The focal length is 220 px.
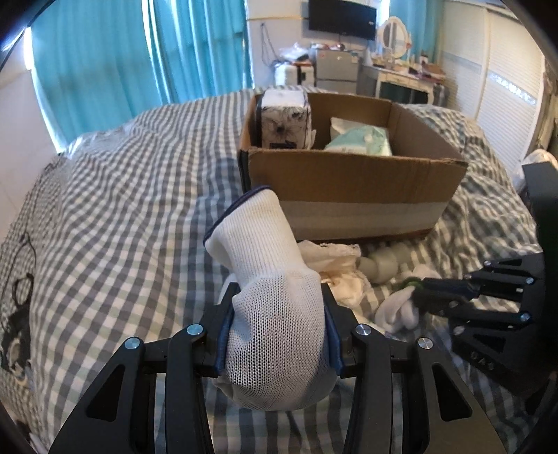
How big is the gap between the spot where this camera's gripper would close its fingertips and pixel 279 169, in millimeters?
80

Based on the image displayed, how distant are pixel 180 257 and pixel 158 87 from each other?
217.1 centimetres

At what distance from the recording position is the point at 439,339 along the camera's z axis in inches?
5.54

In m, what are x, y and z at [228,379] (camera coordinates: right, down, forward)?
(-0.018, 0.055, 0.068)

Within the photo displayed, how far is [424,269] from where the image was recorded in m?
0.185

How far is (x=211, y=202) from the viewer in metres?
0.261

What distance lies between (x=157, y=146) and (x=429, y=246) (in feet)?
1.544

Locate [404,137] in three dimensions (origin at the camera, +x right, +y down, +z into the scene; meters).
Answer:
(0.182, -0.139, 0.244)

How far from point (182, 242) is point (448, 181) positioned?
28.1 centimetres

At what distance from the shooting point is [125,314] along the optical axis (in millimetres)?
130

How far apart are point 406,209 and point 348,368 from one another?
16.0 cm

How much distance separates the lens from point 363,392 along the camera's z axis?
46 millimetres

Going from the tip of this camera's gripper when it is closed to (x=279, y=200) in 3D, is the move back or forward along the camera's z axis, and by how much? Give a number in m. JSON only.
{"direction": "forward", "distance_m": 0.030}

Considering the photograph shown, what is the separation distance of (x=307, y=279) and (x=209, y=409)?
11.7 cm

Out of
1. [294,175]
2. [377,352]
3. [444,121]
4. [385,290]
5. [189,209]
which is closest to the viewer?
[377,352]

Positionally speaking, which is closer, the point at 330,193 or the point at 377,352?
the point at 377,352

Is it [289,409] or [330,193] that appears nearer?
[289,409]

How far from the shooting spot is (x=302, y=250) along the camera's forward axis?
0.160 m

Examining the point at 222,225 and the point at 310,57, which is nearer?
the point at 222,225

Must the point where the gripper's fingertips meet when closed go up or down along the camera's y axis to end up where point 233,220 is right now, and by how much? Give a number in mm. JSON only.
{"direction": "up", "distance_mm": 43}

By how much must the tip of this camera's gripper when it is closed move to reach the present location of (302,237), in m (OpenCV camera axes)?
(0.023, -0.033, 0.062)

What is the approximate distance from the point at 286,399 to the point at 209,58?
237.9 centimetres

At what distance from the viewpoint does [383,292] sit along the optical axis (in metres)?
0.181

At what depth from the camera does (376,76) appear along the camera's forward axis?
1.424m

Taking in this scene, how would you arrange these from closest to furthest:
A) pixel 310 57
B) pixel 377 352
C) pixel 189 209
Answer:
1. pixel 377 352
2. pixel 189 209
3. pixel 310 57

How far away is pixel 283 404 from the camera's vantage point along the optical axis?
2.75 inches

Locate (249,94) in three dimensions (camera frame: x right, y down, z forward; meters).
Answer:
(-0.069, -0.359, 0.461)
